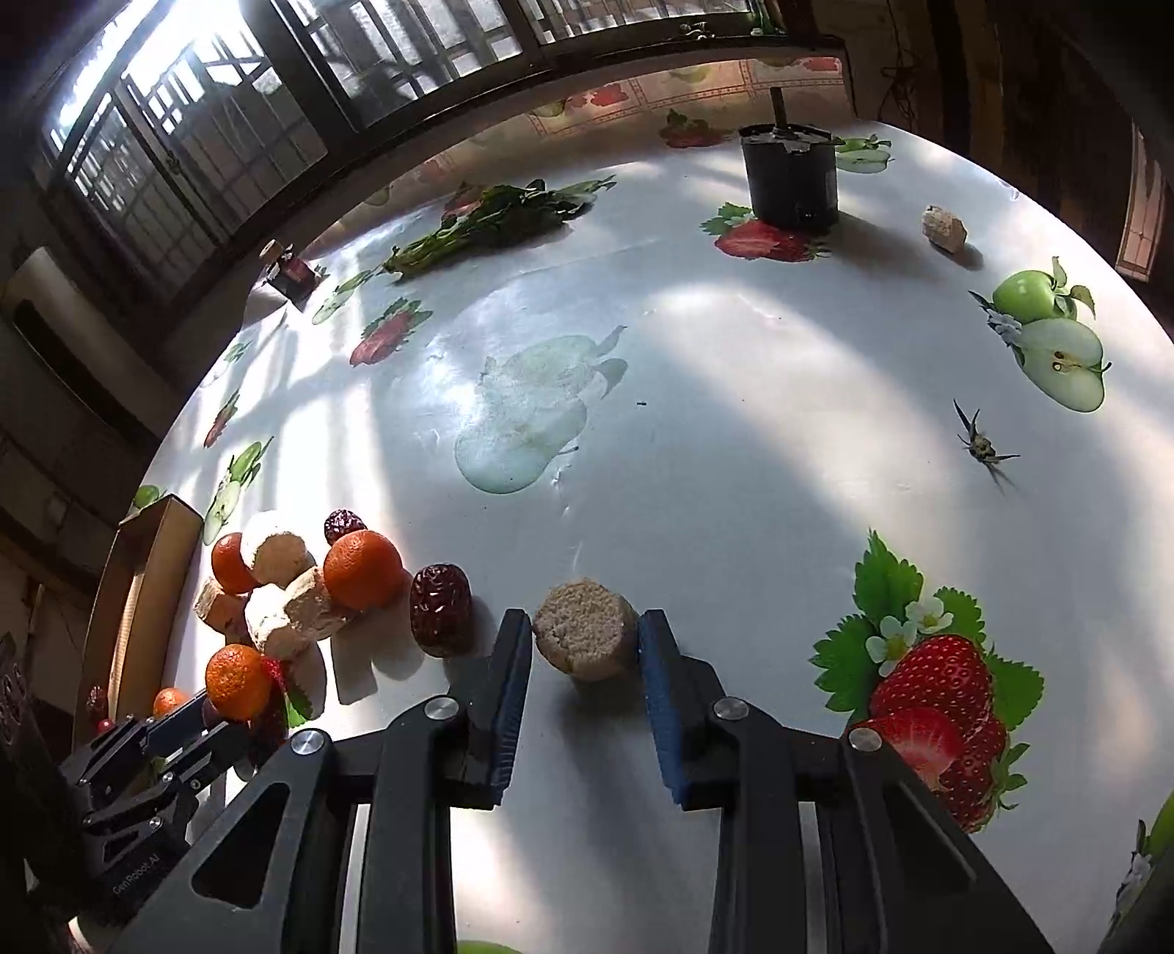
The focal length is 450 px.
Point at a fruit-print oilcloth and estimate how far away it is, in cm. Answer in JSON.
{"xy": [734, 412], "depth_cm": 15.7}
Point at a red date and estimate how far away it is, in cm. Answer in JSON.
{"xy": [439, 607], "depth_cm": 13.8}
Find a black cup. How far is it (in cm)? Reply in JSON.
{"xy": [787, 176], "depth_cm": 18.2}
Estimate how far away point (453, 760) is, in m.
0.068
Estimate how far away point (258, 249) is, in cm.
101.9
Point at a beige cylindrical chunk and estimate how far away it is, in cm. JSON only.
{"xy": [584, 638], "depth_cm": 11.7}
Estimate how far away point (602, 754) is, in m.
0.113
